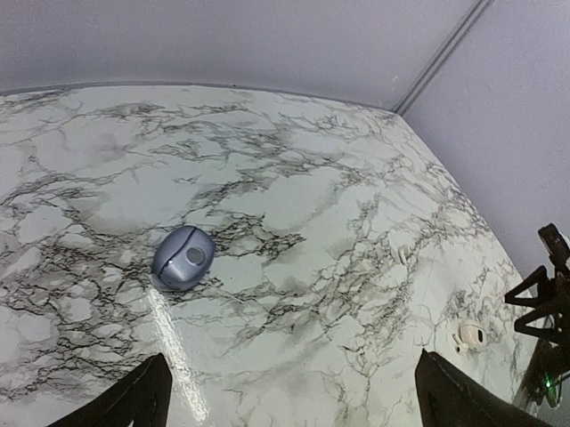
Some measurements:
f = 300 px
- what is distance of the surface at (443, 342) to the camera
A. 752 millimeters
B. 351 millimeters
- B
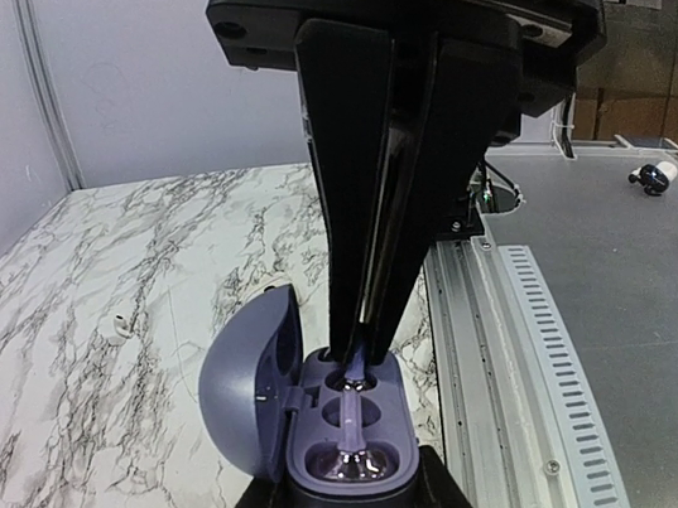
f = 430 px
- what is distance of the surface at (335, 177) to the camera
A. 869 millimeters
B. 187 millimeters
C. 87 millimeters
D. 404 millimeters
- C
